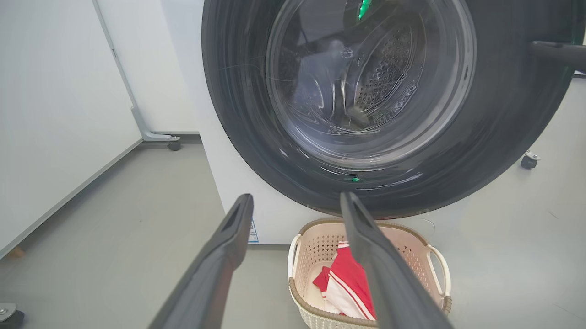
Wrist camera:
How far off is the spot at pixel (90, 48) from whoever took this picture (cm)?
74.7 centimetres
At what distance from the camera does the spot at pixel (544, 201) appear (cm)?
72.6 centimetres
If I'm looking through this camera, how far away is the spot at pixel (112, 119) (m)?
0.867 metres
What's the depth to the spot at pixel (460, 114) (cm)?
33.4 centimetres
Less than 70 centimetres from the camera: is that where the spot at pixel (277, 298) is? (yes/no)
yes
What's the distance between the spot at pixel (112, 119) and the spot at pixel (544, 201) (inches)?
63.3 inches
